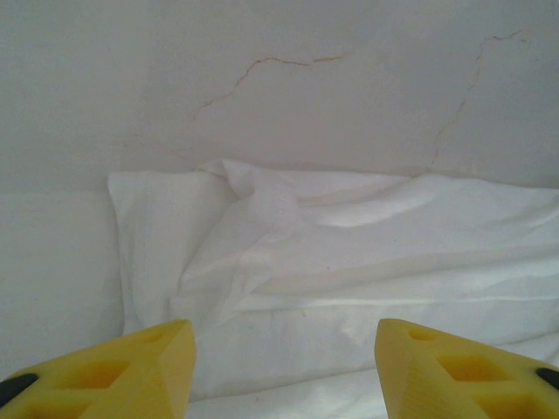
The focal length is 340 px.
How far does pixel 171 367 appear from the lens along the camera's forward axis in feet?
0.252

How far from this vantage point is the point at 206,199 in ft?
0.650

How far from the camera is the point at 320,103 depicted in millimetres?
240

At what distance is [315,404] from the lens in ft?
0.645

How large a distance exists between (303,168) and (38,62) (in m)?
0.158

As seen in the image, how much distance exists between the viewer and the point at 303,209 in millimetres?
219

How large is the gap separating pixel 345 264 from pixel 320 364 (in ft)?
0.203

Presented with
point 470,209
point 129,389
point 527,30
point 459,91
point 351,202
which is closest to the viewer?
point 129,389

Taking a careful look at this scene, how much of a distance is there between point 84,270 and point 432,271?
0.221 metres

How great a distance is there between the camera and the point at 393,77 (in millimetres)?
271

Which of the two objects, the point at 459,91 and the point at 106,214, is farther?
the point at 459,91

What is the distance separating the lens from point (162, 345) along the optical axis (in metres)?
0.076

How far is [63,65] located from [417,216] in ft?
0.793

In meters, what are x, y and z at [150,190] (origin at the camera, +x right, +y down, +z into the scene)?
(-0.071, -0.010, 0.188)

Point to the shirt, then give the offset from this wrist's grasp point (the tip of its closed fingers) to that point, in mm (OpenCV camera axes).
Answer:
[349,253], offset (44, -6, 131)

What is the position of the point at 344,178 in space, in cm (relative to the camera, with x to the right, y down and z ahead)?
(4.4, -2.1, 23.4)

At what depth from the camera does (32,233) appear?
0.165 m

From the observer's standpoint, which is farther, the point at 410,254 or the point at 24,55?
the point at 410,254
